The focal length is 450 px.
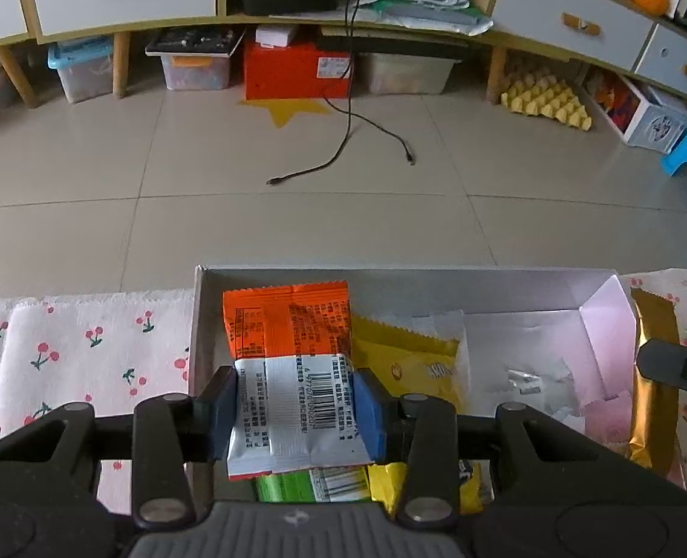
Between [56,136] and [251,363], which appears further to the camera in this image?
[56,136]

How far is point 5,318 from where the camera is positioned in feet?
0.679

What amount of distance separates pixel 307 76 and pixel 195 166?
0.306 meters

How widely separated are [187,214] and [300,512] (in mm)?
694

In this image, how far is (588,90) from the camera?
1.189 metres

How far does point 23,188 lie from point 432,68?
0.891 meters

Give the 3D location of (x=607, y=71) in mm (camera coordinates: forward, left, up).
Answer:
(1087, -818, 616)

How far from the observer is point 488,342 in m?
0.254

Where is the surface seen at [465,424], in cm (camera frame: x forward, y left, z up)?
(9.8, -2.9, -3.4)

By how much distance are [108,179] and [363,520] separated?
0.809 m

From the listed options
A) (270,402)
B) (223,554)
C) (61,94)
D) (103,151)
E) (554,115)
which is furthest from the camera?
(554,115)

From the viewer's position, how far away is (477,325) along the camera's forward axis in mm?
258

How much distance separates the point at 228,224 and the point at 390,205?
0.904 feet

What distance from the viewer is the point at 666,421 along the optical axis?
0.548 feet

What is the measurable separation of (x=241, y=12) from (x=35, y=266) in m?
0.588

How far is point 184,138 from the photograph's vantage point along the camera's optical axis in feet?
2.601

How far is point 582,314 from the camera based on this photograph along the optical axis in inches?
10.92

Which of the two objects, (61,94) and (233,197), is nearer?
(233,197)

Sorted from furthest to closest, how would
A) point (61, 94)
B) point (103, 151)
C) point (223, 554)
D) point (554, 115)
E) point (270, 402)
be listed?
point (554, 115) > point (61, 94) > point (103, 151) > point (270, 402) > point (223, 554)

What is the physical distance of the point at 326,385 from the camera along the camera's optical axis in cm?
14.4

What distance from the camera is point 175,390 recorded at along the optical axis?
0.680 feet

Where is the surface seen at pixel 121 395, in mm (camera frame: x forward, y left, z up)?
(200, 109, -59)

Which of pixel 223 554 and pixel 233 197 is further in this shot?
pixel 233 197
